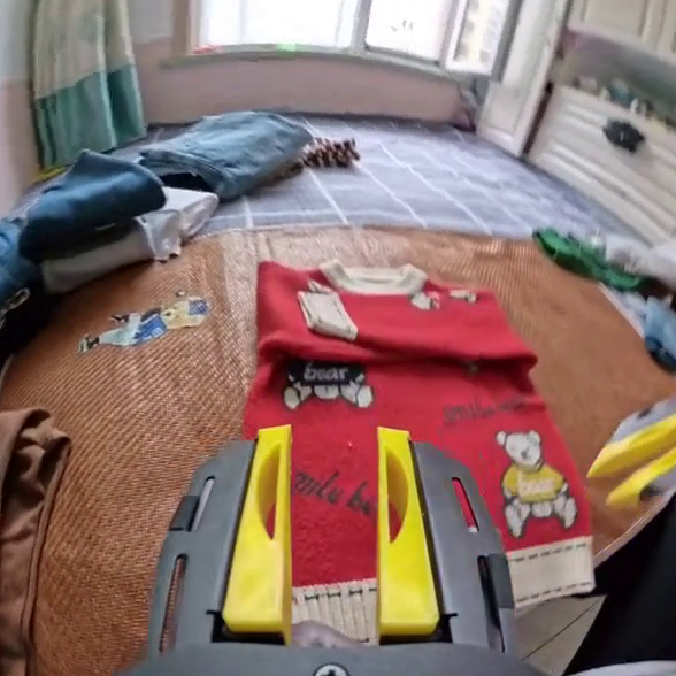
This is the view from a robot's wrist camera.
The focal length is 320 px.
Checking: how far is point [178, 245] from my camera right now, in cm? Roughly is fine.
69 centimeters.
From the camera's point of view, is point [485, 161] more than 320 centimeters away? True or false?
False.
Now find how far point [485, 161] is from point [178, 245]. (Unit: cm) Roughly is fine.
201 centimeters.
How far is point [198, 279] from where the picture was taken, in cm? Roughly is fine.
61 centimeters.
